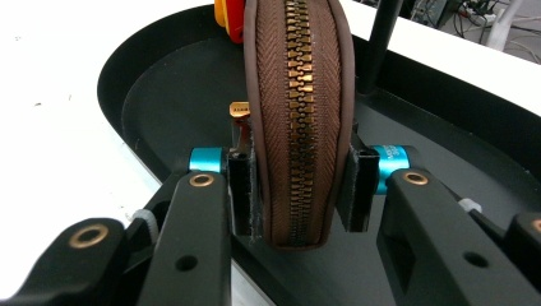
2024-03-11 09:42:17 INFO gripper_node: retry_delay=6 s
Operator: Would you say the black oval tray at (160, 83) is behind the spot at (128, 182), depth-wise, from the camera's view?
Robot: yes
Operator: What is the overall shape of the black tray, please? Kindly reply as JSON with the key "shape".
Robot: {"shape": "oval"}
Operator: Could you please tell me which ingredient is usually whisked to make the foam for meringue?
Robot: Egg whites
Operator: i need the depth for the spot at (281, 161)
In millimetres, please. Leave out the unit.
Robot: 82
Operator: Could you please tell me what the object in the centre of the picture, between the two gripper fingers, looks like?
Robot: It looks like a brown zipped pouch or case.
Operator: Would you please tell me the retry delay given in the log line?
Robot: 6 s
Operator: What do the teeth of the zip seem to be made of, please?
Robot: They seem to be made of a brass-coloured metal.
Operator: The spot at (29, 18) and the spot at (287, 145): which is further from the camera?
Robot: spot at (29, 18)
